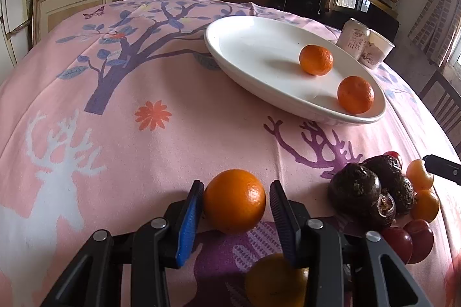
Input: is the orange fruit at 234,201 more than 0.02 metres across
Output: Yes.
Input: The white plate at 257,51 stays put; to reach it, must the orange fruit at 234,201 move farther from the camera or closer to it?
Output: Farther.
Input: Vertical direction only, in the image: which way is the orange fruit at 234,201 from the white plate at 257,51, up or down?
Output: Down.
